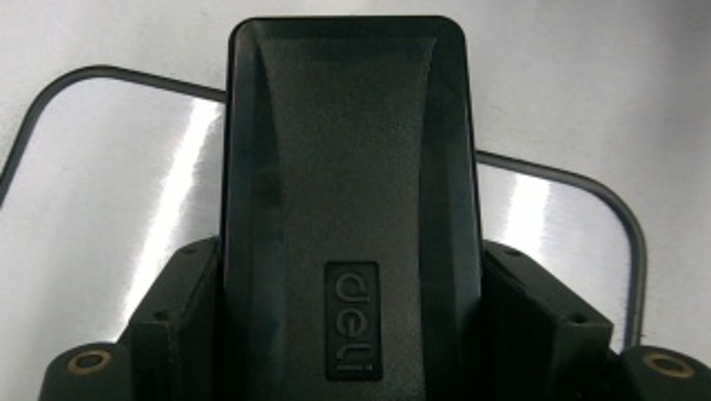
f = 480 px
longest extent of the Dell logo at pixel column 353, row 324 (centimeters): 1.9
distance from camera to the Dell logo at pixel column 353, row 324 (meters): 0.079
